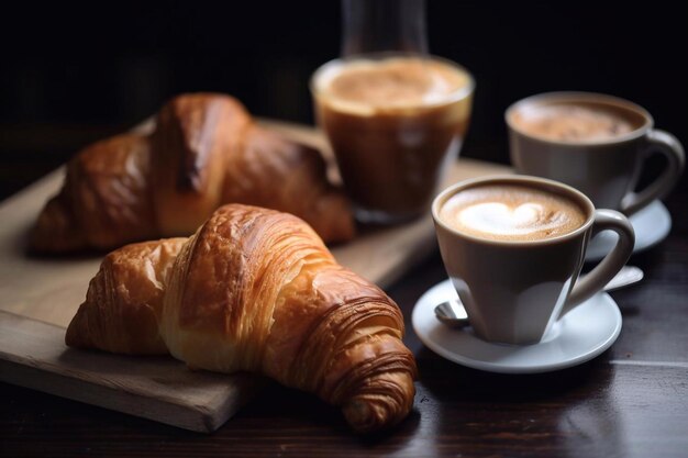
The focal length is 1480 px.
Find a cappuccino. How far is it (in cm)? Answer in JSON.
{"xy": [391, 129], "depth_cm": 91.6}
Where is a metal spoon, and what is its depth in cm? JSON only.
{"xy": [462, 319], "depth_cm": 78.2}
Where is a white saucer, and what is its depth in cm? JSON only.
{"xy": [521, 359], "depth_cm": 75.3}
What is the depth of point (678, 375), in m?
0.759
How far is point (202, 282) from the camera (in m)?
0.738
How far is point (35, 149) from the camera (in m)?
1.092
